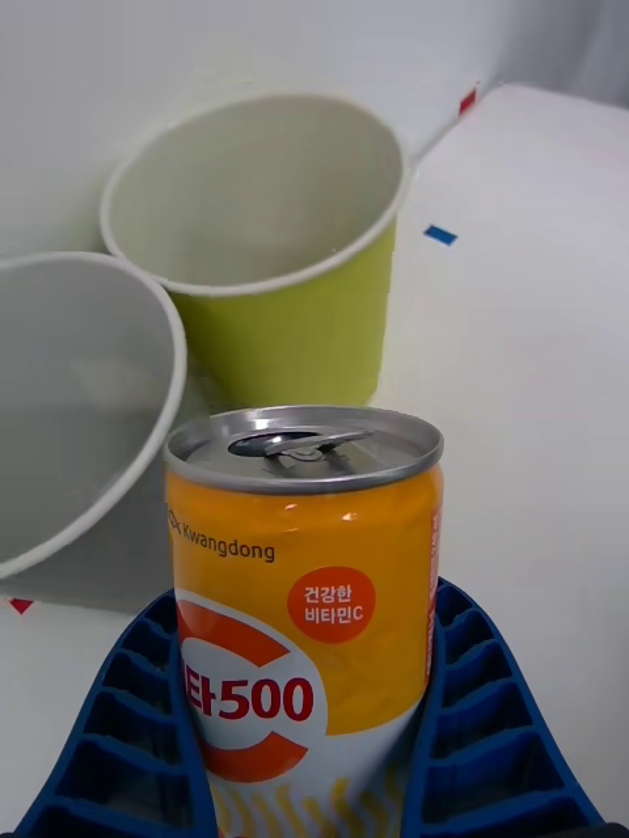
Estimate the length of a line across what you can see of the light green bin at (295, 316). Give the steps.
Actual size ≈ 17.7 cm
Edges: (109, 251), (392, 251)
Size in the image = 392 - 109 = 283 px
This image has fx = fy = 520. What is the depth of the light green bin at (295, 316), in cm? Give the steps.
Depth = focal length · actual size / size in the image = 520 · 17.7 / 283 = 32.5 cm
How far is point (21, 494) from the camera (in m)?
0.407
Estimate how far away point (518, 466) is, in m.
0.450
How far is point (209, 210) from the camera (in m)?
0.437
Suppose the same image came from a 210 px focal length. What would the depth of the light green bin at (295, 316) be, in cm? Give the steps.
Depth = focal length · actual size / size in the image = 210 · 17.7 / 283 = 13.1 cm
